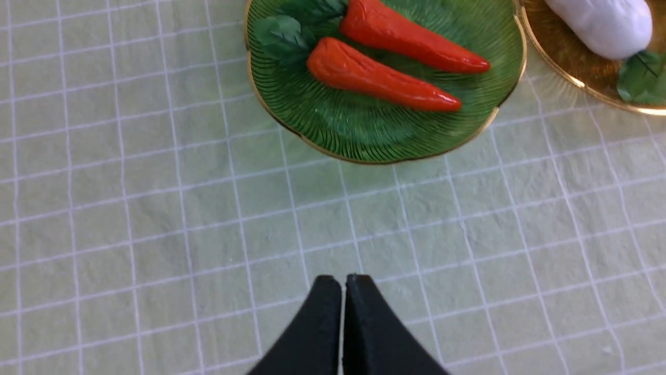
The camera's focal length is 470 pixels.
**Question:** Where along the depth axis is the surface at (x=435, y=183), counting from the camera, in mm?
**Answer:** About 421 millimetres.

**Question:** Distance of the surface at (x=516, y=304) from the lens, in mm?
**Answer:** About 398 millimetres.

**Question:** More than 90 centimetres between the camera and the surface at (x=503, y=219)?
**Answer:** No.

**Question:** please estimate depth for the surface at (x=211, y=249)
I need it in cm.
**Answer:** About 40.4 centimetres.

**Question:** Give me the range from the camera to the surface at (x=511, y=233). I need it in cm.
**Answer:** About 41.2 centimetres.

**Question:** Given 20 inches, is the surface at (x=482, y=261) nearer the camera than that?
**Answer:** Yes.

